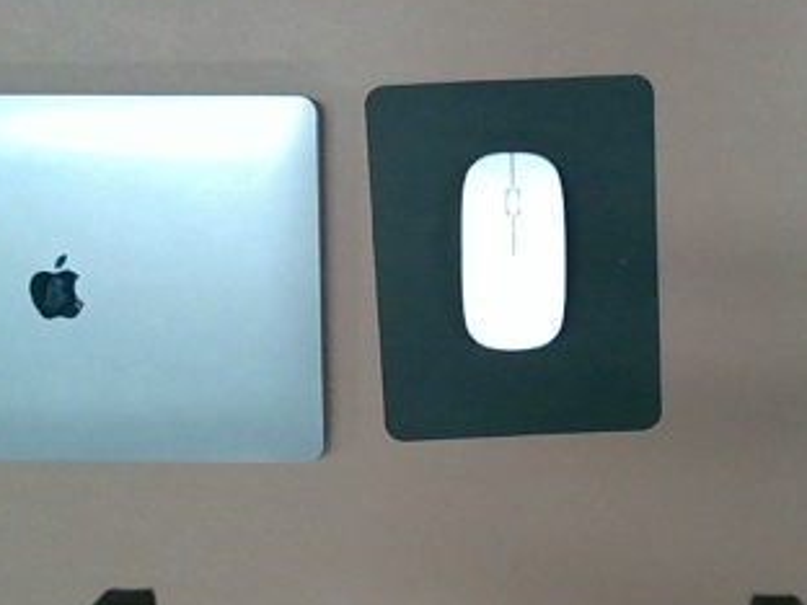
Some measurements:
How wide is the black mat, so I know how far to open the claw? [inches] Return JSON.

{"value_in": 6.4}

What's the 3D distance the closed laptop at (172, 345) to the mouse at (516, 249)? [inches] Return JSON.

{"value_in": 8.1}

